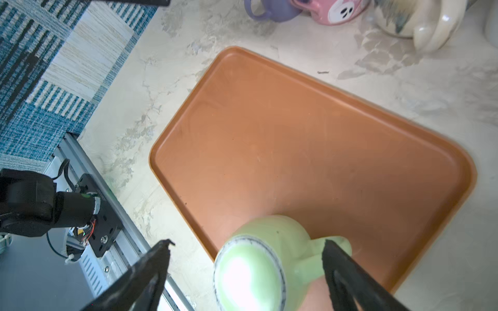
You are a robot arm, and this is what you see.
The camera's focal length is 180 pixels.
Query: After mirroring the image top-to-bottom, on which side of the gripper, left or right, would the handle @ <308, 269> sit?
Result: right
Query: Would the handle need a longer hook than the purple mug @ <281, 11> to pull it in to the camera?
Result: no
